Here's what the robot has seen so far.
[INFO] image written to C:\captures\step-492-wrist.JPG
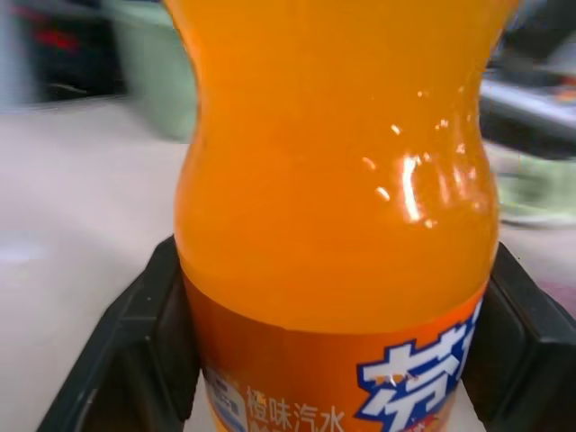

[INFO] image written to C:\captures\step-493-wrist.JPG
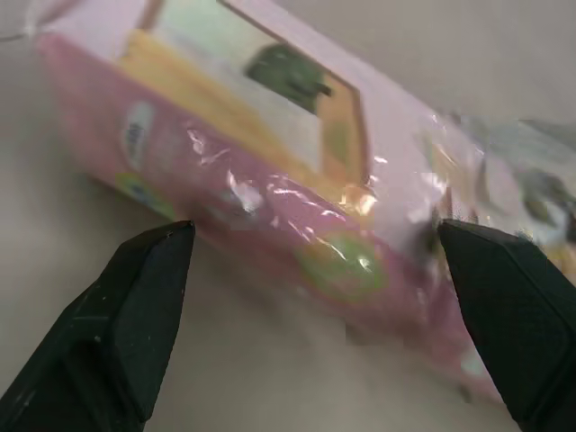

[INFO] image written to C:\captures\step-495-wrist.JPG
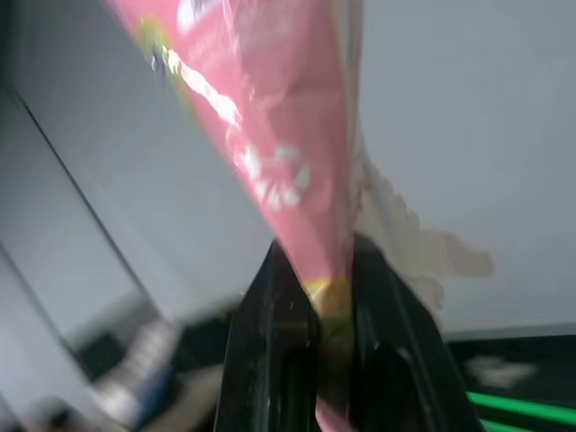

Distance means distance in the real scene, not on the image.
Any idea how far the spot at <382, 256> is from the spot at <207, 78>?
4.6 centimeters
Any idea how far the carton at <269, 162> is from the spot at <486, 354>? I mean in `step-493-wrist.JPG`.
6.5 centimeters
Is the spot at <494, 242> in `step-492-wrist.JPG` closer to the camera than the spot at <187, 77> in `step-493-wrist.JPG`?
yes
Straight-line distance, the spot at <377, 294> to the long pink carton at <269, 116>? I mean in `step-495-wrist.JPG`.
3.5 centimeters
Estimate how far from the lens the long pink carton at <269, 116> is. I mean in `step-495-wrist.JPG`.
5.8 centimeters
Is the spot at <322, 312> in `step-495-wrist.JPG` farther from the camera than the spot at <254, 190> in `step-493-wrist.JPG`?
no
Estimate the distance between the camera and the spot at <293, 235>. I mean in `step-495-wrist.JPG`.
6.2 centimeters
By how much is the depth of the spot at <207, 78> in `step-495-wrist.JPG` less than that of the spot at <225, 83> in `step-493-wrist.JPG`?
2.6 centimeters
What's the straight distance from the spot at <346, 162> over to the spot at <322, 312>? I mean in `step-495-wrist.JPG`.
2.7 centimeters
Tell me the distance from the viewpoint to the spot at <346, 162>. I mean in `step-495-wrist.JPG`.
6.1 centimeters
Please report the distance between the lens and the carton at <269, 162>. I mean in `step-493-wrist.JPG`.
8.5 centimeters
